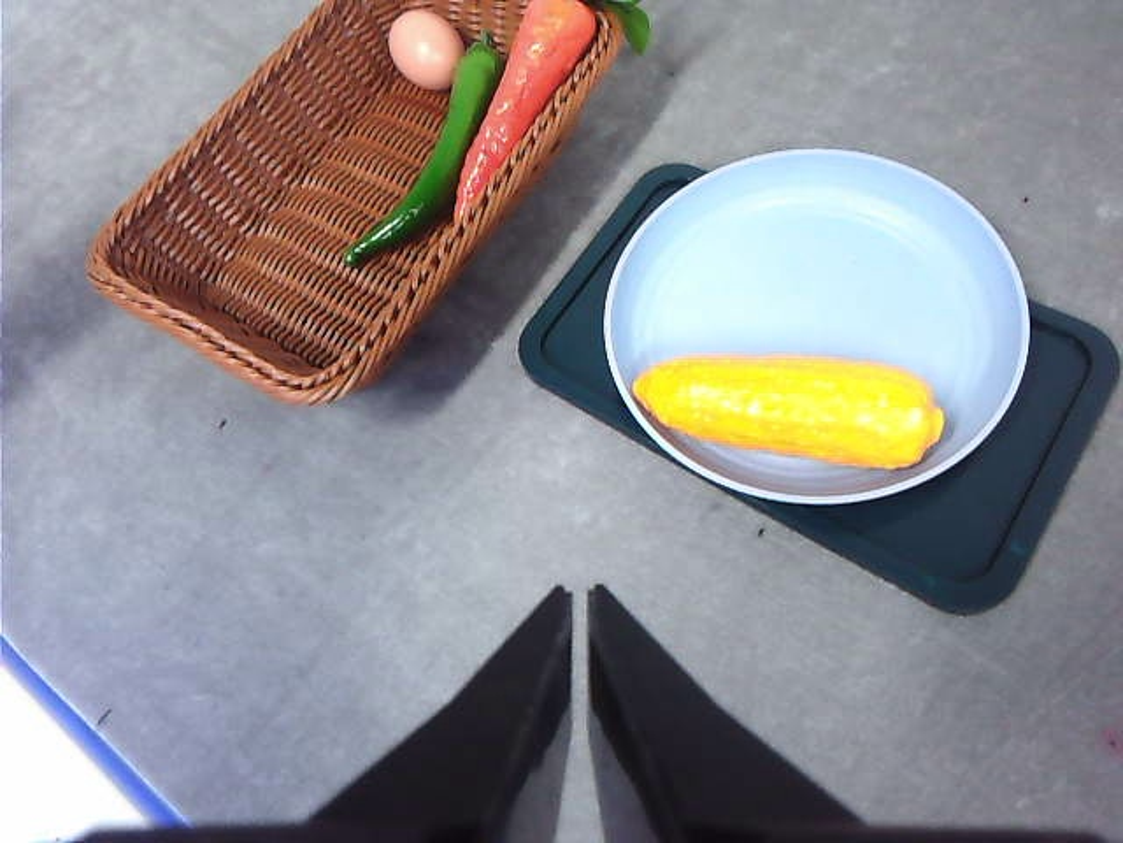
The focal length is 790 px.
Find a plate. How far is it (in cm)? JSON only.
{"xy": [832, 253], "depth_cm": 42.4}
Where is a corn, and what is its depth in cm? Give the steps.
Location: (825, 408)
Endpoints: (633, 390), (942, 421)
Size in the image = sqrt((942 - 633)^2 + (421 - 390)^2) = 311 px
Actual size ≈ 13.7 cm
Distance = focal length * actual size / size in the image = 790 * 13.7 / 311 = 34.8 cm
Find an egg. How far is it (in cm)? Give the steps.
Location: (427, 48)
Endpoints: (388, 34), (456, 61)
Size in the image = sqrt((456 - 388)^2 + (61 - 34)^2) = 73 px
Actual size ≈ 4.8 cm
Distance = focal length * actual size / size in the image = 790 * 4.8 / 73 = 51.9 cm
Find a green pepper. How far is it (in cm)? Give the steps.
Location: (430, 194)
Endpoints: (387, 247), (499, 56)
Size in the image = sqrt((499 - 387)^2 + (247 - 56)^2) = 221 px
Actual size ≈ 13.8 cm
Distance = focal length * actual size / size in the image = 790 * 13.8 / 221 = 49.3 cm
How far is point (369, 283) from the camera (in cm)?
46.3
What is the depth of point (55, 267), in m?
0.52
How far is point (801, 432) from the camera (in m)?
0.35
